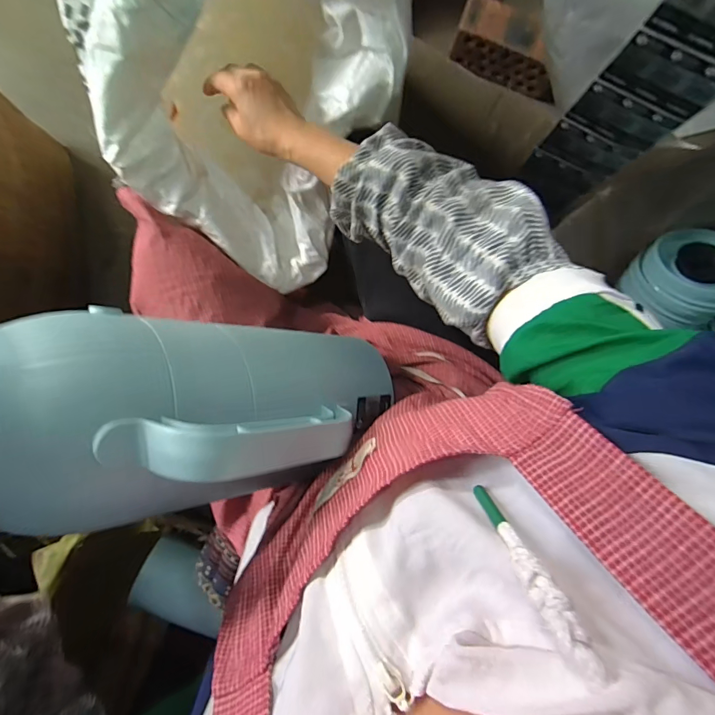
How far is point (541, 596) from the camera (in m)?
0.16
